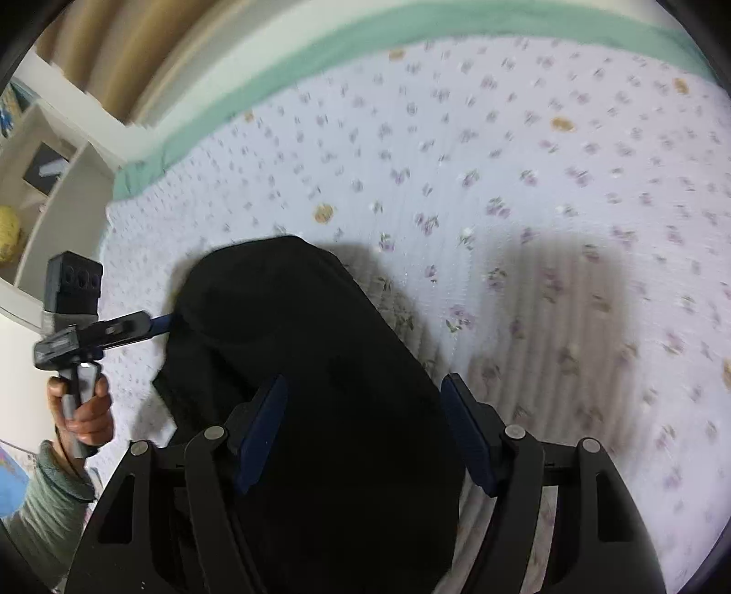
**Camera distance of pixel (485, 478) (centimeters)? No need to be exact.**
6 centimeters

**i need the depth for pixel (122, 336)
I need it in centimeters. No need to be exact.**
19 centimeters

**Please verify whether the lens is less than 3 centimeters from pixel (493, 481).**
no

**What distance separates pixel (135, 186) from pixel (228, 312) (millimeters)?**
802 millimeters

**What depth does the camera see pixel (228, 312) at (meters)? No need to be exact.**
0.17 meters

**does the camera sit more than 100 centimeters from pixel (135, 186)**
no

